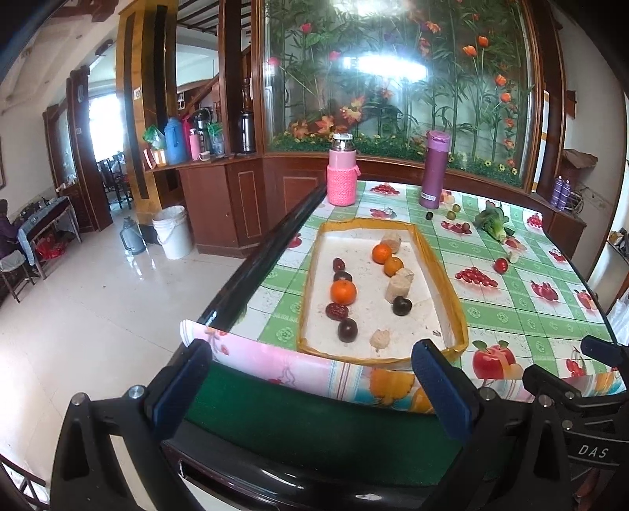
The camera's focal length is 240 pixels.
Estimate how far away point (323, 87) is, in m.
1.131
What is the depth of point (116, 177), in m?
2.838
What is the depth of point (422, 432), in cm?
17.7
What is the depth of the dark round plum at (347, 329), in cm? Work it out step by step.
Real span ≈ 2.9 cm
Opposite edges: (347, 318), (347, 342)
Span in the image = 342 - 318 = 24 px
Depth = focal length × real span / span in the image = 240 × 2.9 / 24 = 29.0 cm
